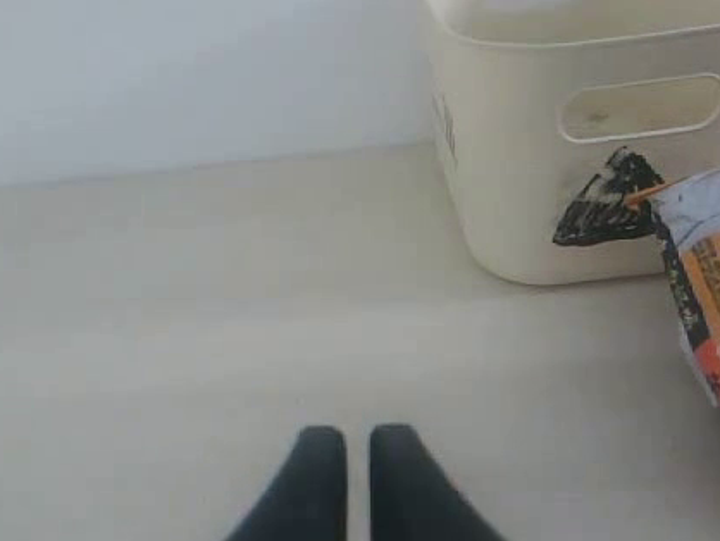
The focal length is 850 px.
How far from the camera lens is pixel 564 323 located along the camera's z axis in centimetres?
45.7

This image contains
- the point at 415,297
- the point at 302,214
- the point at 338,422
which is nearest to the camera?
the point at 338,422

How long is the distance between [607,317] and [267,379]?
18.5 centimetres

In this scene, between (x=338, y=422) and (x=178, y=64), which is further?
(x=178, y=64)

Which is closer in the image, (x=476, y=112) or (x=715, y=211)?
(x=715, y=211)

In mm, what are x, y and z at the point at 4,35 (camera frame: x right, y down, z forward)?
(-266, -176, 644)

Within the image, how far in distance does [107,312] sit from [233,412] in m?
0.138

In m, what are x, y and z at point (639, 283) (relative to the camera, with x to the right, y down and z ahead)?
(0.158, 0.007, 0.481)

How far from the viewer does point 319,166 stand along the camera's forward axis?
674 mm

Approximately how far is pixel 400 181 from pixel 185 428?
0.284 meters

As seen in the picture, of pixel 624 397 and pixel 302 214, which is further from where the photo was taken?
pixel 302 214

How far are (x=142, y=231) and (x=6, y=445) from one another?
22.1cm

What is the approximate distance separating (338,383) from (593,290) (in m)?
0.158

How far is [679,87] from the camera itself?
482mm

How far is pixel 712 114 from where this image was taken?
1.372ft

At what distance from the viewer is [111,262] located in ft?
1.879

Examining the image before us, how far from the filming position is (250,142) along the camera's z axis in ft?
2.281

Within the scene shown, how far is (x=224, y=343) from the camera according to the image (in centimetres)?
47.6

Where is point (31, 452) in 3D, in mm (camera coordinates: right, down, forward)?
(-160, 89, 415)

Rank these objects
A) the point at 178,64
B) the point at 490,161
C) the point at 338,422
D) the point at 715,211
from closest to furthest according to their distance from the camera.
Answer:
the point at 715,211, the point at 338,422, the point at 490,161, the point at 178,64

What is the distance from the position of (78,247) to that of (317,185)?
7.06 inches

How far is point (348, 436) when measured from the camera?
107mm

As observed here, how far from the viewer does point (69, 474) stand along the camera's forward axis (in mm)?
397
